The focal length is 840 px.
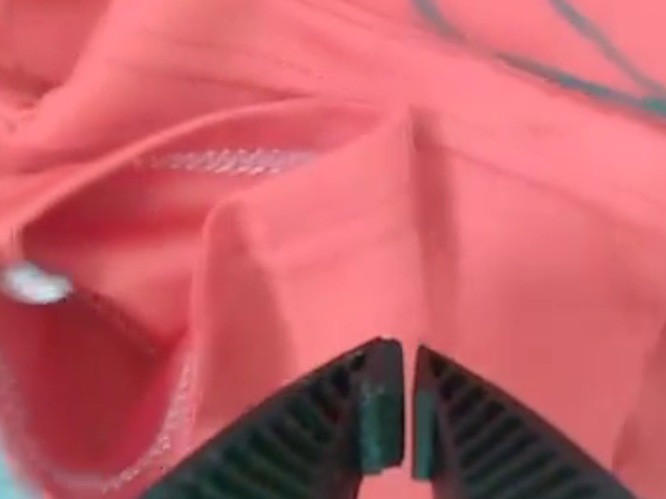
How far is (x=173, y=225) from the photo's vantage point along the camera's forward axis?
0.455 ft

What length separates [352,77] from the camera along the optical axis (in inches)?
5.70

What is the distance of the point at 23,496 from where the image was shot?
0.201 meters

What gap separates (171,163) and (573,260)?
0.240 feet

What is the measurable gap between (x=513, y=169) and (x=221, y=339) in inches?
2.28

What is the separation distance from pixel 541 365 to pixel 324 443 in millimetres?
68

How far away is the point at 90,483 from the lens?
0.482 ft

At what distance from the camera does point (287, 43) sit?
14.2 centimetres

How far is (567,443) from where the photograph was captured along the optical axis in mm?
101

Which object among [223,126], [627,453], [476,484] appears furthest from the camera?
[627,453]

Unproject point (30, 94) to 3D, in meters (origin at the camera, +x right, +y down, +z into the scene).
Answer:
(-0.050, -0.026, 0.149)

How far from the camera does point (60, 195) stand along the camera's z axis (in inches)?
5.05

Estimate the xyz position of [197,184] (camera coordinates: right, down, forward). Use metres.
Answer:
(-0.021, -0.011, 0.139)

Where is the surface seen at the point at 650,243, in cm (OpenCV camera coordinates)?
(5.7, -0.1, 14.8)

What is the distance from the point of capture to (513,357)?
161 millimetres

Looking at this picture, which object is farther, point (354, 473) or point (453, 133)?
point (453, 133)

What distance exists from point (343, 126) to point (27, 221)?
0.050 m

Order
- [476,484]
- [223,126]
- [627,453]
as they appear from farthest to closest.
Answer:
[627,453], [223,126], [476,484]

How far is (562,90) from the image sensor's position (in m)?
0.144

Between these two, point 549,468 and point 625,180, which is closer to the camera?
point 549,468

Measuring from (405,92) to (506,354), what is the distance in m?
0.054
